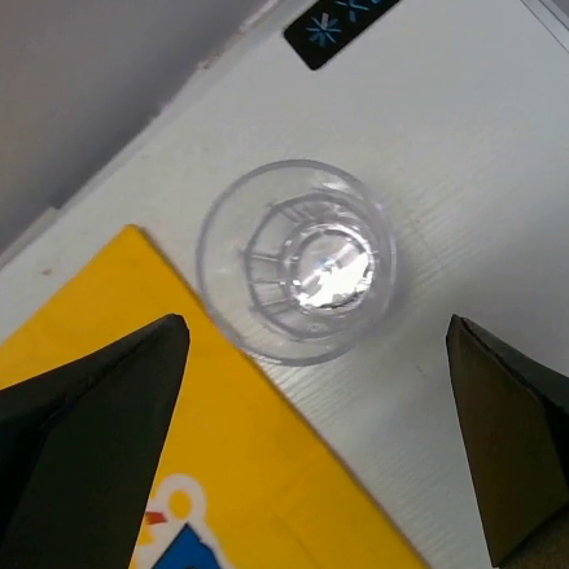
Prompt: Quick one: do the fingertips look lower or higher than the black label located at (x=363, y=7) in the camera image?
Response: lower

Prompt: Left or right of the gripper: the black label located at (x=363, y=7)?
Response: right

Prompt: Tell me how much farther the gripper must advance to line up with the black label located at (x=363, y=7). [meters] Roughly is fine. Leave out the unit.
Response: 0.23

